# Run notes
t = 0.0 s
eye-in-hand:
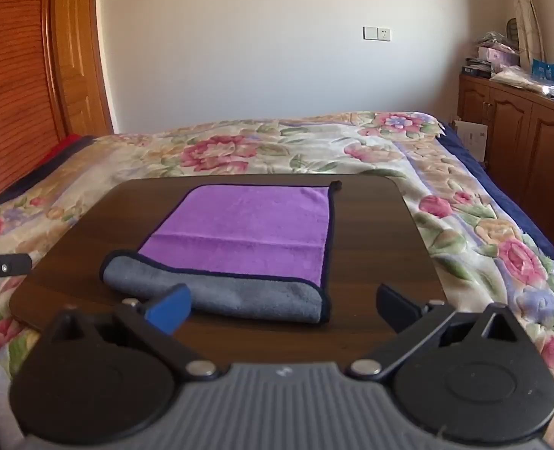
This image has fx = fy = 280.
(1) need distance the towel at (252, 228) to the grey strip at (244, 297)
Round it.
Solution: 14 centimetres.
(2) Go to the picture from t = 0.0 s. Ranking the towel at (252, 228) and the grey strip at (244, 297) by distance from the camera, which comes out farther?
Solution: The towel.
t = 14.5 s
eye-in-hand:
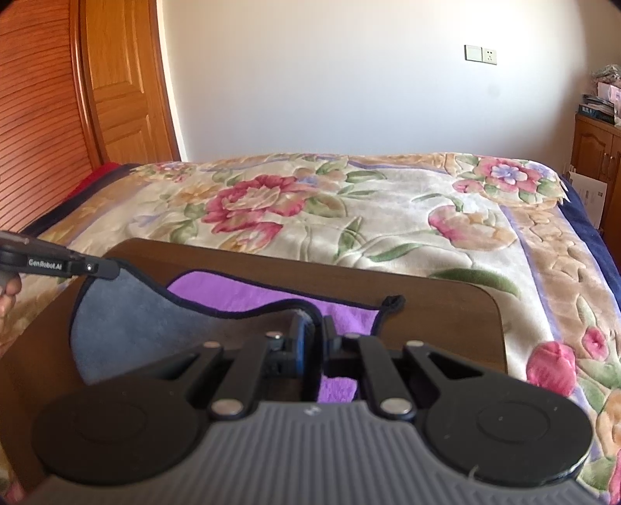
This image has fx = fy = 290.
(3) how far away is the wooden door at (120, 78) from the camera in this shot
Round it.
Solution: 112 centimetres.
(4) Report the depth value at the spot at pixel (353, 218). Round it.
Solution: 49 centimetres.
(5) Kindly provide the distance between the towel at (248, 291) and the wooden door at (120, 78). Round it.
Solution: 166 centimetres.
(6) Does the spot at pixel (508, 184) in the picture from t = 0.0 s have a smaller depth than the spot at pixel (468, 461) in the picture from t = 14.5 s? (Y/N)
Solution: N.
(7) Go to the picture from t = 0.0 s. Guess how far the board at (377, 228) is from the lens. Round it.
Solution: 39 centimetres.
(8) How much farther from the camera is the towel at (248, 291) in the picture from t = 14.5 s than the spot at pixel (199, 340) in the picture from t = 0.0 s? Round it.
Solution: 6 centimetres.
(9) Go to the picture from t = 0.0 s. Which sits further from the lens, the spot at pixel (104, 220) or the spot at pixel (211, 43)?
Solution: The spot at pixel (211, 43).
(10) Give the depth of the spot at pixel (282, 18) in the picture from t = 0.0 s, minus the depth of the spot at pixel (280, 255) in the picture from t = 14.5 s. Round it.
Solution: 88 centimetres.
